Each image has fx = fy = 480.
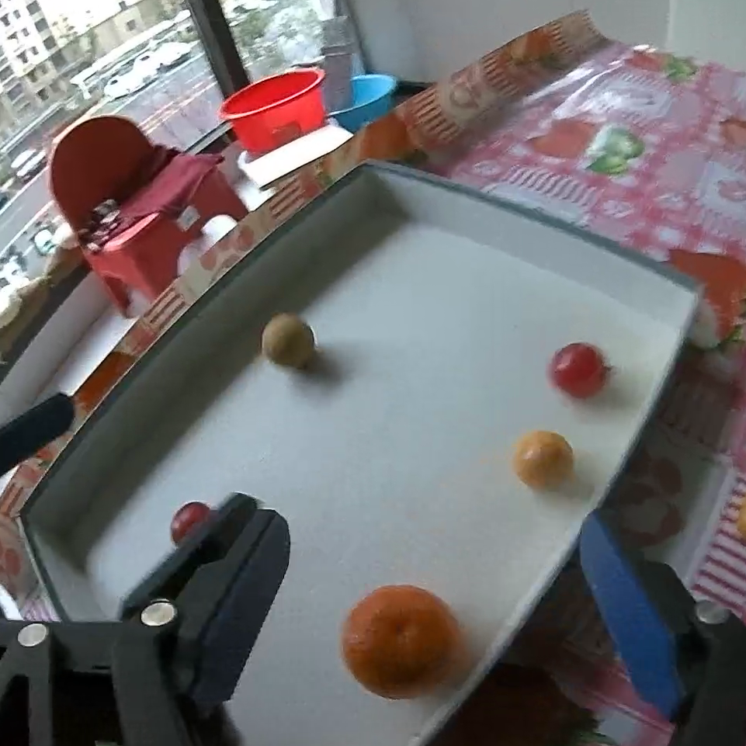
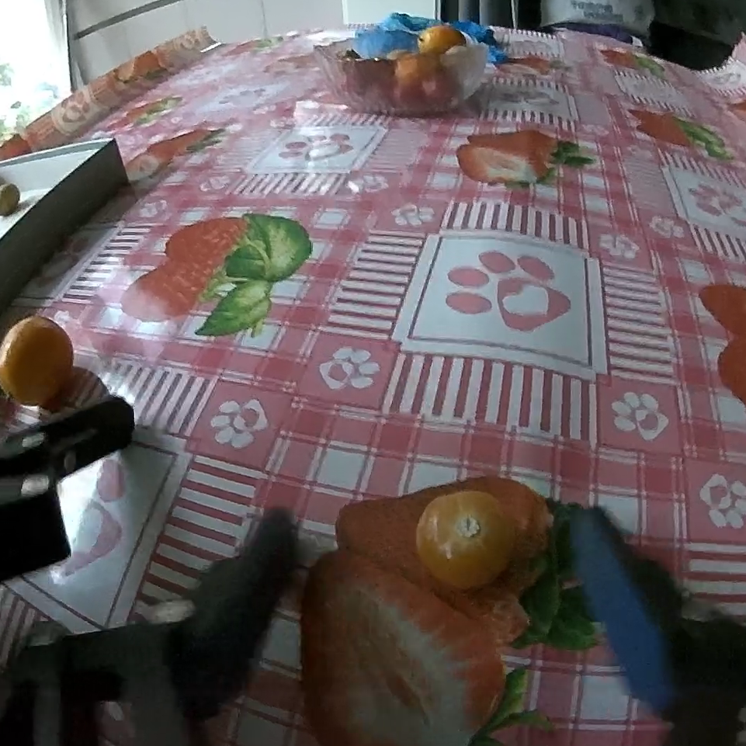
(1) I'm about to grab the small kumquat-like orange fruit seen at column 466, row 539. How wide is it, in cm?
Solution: 2.0 cm
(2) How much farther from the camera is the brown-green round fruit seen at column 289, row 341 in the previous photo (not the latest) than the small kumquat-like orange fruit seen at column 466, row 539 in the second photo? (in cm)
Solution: 9.6 cm
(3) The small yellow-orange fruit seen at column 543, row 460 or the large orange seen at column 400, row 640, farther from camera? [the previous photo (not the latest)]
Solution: the small yellow-orange fruit
